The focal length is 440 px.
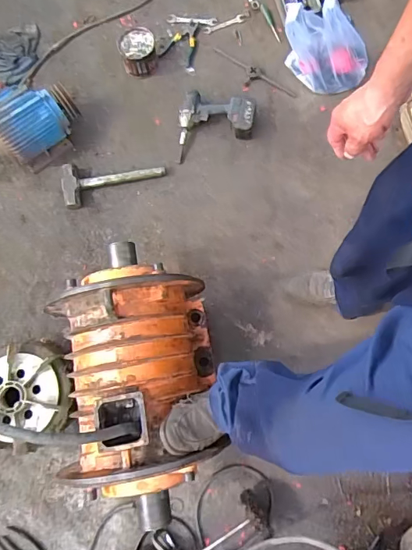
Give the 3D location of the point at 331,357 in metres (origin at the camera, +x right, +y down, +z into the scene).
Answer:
(0.359, 0.235, 1.265)

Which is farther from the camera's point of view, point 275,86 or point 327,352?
point 275,86

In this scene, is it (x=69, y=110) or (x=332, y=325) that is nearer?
(x=332, y=325)

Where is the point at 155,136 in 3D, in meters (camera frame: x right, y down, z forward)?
(-0.177, -0.487, 1.518)

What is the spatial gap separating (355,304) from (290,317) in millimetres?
293

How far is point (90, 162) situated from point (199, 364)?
792 millimetres

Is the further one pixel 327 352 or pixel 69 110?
pixel 69 110

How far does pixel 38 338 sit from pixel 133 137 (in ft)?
2.439

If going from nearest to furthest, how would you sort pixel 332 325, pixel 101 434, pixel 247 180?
pixel 101 434, pixel 332 325, pixel 247 180

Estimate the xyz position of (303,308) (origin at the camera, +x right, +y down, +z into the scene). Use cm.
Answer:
(28.5, 9.6, 127.5)

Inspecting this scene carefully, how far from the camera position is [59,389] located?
1.162 m

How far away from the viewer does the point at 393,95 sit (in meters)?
0.498

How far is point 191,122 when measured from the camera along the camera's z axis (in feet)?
4.791

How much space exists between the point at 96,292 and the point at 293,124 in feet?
2.985

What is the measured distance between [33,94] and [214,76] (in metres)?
0.630

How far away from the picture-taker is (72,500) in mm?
1270

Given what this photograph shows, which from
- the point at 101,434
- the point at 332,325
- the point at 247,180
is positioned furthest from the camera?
the point at 247,180

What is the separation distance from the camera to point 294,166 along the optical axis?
141.7cm

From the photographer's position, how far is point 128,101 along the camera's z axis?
1567 mm

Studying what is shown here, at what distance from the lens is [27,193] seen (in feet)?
4.879

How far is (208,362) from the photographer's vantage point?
1.264m

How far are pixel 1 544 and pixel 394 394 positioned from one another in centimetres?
123.6

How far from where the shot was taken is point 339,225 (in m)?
1.363
